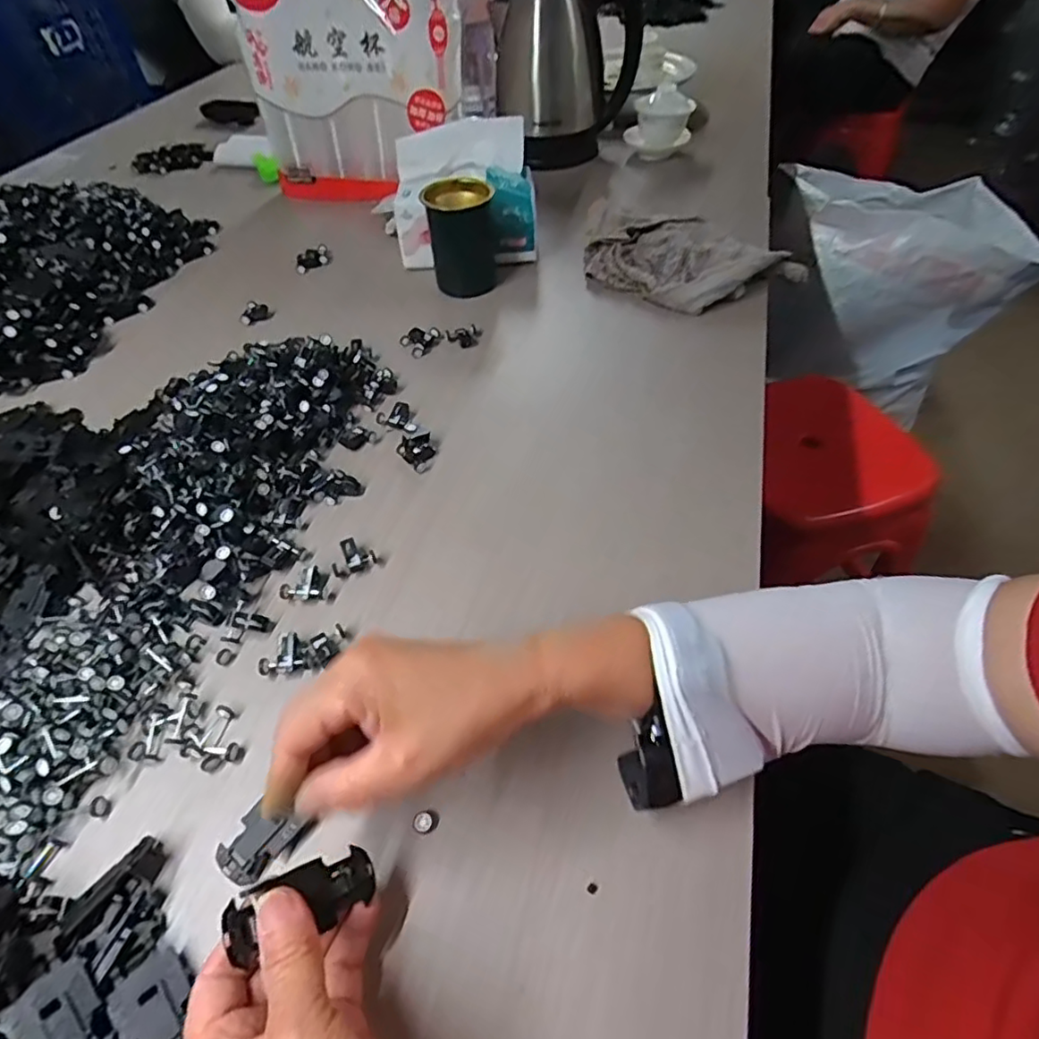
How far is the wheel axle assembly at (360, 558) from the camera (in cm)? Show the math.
Opposite edges: (334, 563), (382, 563)
True size ≈ 3.5 cm
Size in the image = 382 − 334 = 48 px
Focal length ≈ 590 px
Distance = focal length × true size / size in the image = 590 × 3.5 / 48 = 43.0 cm
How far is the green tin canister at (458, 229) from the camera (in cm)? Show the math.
Opposite edges: (455, 177), (462, 298)
True size ≈ 13.7 cm
Size in the image = √((462 − 455)² + (298 − 177)²) = 121 px
Distance = focal length × true size / size in the image = 590 × 13.7 / 121 = 66.8 cm
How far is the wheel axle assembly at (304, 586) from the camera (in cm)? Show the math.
Opposite edges: (279, 593), (335, 593)
True size ≈ 4.0 cm
Size in the image = 335 − 279 = 56 px
Distance = focal length × true size / size in the image = 590 × 4.0 / 56 = 42.1 cm
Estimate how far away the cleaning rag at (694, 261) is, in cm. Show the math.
Opposite edges: (583, 254), (806, 272)
True size ≈ 24.7 cm
Size in the image = √((806 − 583)² + (272 − 254)²) = 224 px
Distance = focal length × true size / size in the image = 590 × 24.7 / 224 = 65.1 cm
